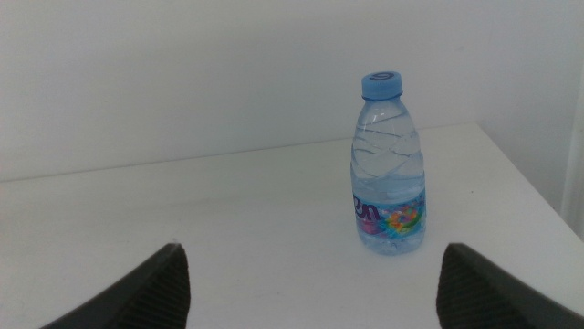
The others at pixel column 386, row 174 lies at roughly 0.335 m from the camera.
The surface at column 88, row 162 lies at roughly 0.679 m from the camera.
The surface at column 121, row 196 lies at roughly 0.555 m from the camera.
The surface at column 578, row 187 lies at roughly 0.609 m from the camera.
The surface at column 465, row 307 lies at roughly 0.101 m from the camera.
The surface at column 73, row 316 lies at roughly 0.078 m from the camera.
